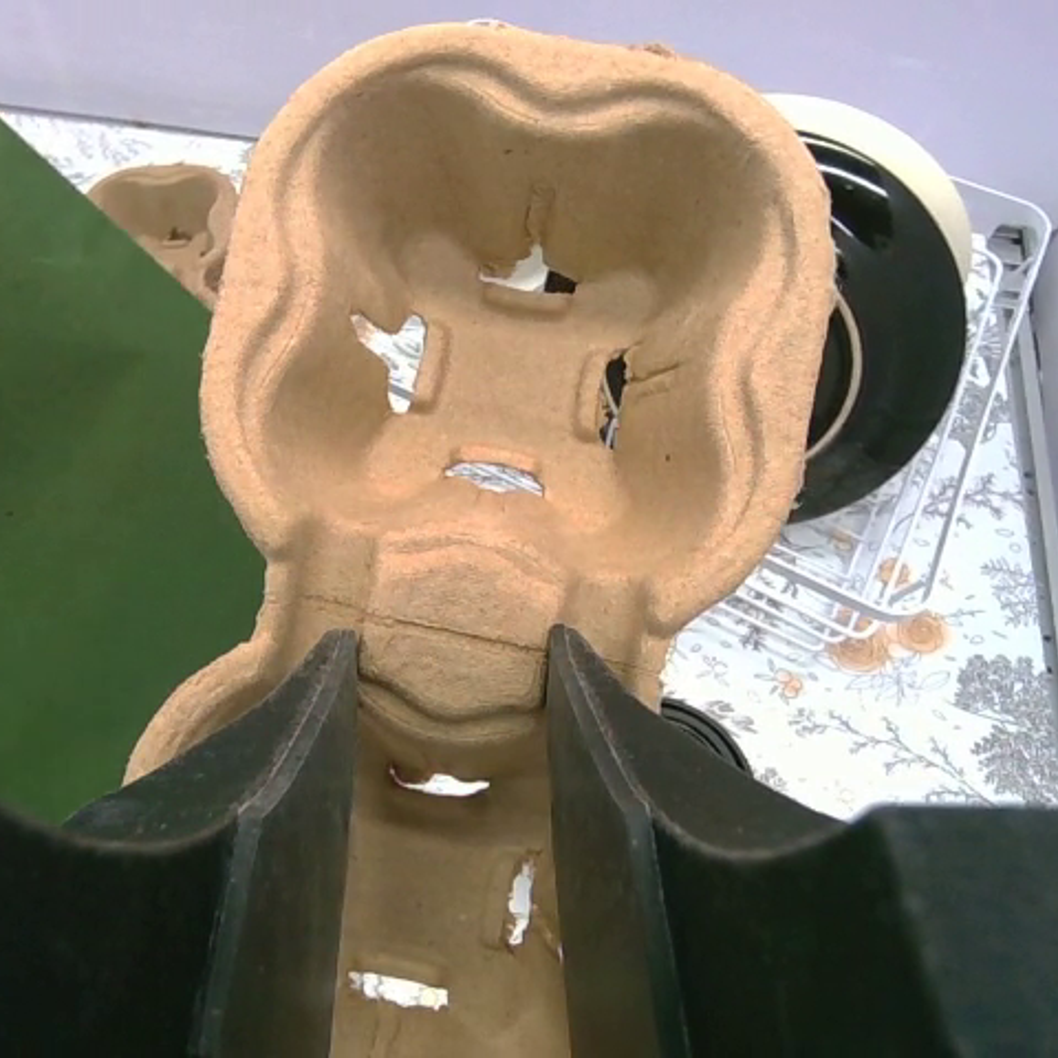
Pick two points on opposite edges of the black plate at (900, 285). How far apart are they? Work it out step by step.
Actual size ≈ 16.0 cm
Opposite edges: (877, 487), (884, 170)
Size in the image = √((884 - 877)² + (487 - 170)²) = 317 px
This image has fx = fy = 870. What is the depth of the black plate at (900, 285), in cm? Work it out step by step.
Depth = focal length × actual size / size in the image = 870 × 16.0 / 317 = 43.9 cm
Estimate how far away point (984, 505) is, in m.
0.557
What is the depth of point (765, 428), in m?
0.142
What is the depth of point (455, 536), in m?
0.147
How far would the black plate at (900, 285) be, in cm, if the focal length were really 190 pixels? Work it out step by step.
Depth = focal length × actual size / size in the image = 190 × 16.0 / 317 = 9.6 cm
